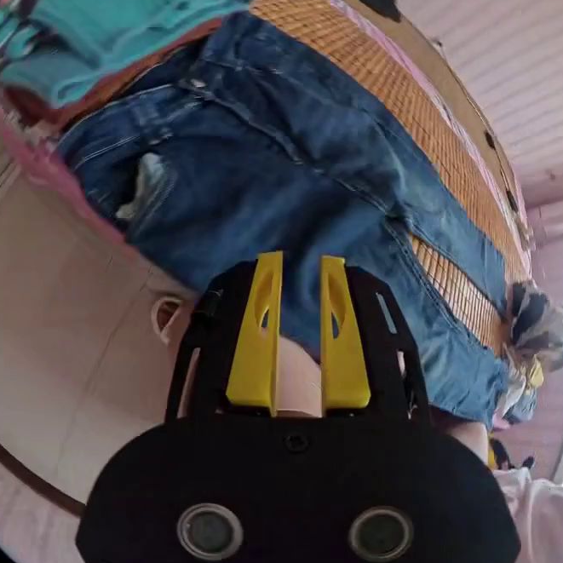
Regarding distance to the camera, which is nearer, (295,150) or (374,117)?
(295,150)

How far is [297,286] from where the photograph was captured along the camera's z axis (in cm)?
29.3

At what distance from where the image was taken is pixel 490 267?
0.668m

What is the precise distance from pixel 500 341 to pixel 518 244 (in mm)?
807

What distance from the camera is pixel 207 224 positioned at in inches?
9.59

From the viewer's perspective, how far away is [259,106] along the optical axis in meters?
0.280

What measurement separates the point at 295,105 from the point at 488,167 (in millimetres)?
1272

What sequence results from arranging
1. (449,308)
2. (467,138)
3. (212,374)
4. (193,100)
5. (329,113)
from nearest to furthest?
1. (212,374)
2. (193,100)
3. (329,113)
4. (449,308)
5. (467,138)

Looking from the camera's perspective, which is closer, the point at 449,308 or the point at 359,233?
the point at 359,233

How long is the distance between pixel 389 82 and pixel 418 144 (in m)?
0.224

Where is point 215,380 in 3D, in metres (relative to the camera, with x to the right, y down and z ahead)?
(-0.020, 0.030, 0.069)

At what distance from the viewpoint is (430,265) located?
0.463 metres

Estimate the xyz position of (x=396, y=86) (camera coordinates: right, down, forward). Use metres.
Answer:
(0.338, -0.584, 0.514)

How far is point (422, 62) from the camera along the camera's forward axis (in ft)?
2.356

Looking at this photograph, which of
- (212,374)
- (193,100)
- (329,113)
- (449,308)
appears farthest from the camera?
(449,308)

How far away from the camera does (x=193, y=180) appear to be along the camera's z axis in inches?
9.41

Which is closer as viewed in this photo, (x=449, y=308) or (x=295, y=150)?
(x=295, y=150)

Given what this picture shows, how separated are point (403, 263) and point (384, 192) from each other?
0.437 feet

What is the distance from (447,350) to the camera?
1.489 ft

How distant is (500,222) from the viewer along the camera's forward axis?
823mm

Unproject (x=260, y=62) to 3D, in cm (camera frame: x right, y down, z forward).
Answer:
(-4.5, -34.9, 28.6)

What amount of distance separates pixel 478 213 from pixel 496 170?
763 millimetres

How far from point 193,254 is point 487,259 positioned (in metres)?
0.934
